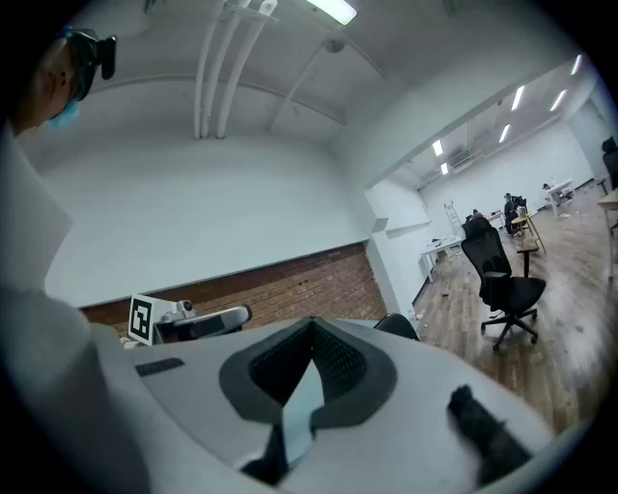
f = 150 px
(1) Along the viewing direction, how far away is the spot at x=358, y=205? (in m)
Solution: The spot at x=358, y=205 lies at roughly 1.96 meters from the camera.
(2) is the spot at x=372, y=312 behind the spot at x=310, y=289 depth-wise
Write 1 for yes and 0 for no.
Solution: 1
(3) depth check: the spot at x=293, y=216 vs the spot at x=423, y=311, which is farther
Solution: Ranking the spot at x=293, y=216 and the spot at x=423, y=311 by depth, the farther comes out as the spot at x=423, y=311.
